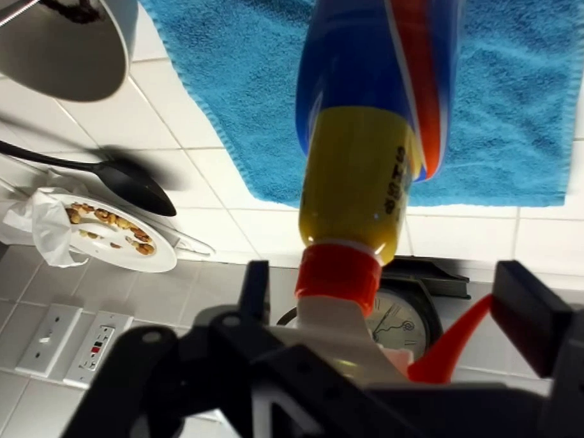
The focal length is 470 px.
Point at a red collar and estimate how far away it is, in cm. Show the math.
Location: (339, 276)
Endpoints: (300, 266), (378, 286)
Span in the image = √((378 − 300)² + (286 − 266)²) = 81 px
Real span ≈ 3.1 cm
Depth = focal length × real span ÷ span in the image = 470 × 3.1 ÷ 81 = 18.0 cm
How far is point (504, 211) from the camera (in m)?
0.471
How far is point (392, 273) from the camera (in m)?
0.599
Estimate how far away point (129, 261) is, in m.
0.798
